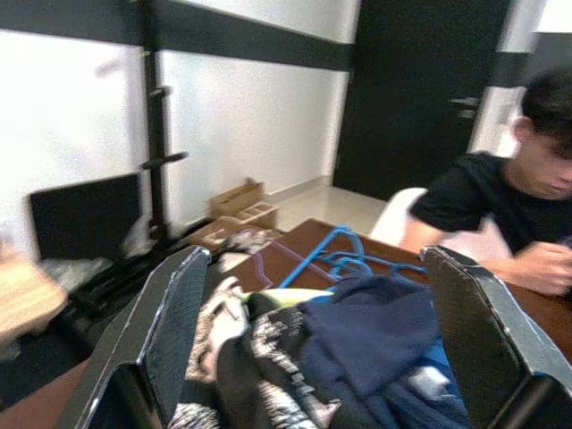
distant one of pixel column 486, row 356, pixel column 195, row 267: pixel column 195, row 267
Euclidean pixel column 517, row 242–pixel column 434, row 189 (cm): 22
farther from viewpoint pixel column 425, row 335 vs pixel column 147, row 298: pixel column 425, row 335
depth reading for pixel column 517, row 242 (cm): 84
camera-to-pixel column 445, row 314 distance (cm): 10
